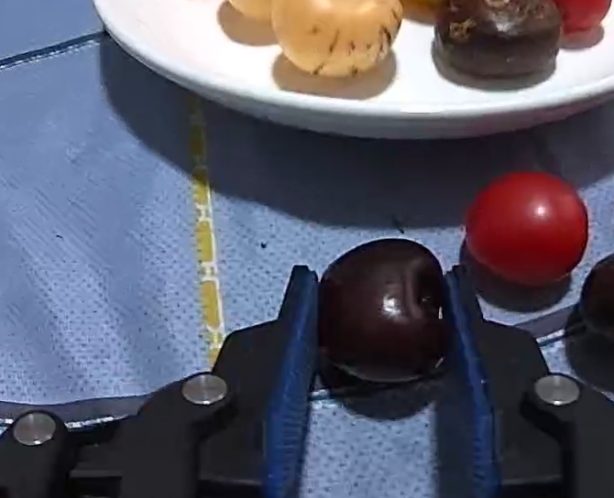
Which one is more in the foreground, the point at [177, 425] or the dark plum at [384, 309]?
the point at [177, 425]
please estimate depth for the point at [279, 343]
9.9 centimetres
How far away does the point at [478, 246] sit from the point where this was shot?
13.4 centimetres
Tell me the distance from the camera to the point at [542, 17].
15.6 centimetres
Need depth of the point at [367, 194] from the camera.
16.4 centimetres
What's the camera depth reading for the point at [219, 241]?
16.1 centimetres
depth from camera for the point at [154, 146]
18.3 centimetres
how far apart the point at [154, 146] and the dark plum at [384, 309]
10.6 centimetres
